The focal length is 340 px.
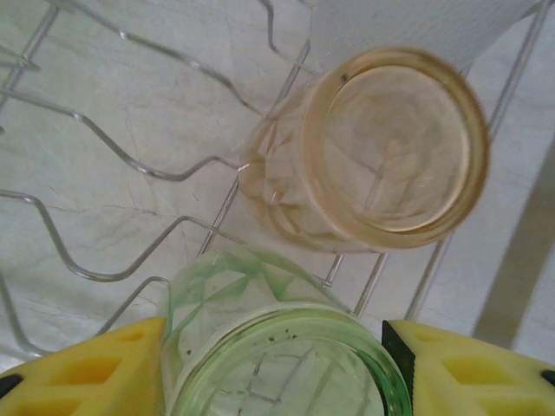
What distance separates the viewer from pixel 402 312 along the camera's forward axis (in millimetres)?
200

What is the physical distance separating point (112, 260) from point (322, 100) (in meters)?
0.14

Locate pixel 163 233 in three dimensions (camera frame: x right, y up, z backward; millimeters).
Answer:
(-59, -13, -182)

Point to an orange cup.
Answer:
(381, 147)

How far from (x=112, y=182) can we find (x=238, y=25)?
11.2 centimetres

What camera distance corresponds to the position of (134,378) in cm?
6.7

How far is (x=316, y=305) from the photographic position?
0.254ft

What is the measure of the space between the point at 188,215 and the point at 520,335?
8.49 inches

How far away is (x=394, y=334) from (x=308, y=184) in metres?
0.04

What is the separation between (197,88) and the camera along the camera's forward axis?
0.19 meters

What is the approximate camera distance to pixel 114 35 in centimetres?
18.1

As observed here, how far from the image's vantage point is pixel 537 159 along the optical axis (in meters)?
0.22

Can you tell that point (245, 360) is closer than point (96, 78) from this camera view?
Yes

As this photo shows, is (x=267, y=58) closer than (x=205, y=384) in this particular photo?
No

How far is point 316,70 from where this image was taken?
197mm

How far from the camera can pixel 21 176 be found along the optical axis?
0.17 m

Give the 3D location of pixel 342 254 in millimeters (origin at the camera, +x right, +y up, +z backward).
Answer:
(40, -26, -195)

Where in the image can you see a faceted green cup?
(277,347)

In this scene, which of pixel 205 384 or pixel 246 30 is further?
pixel 246 30
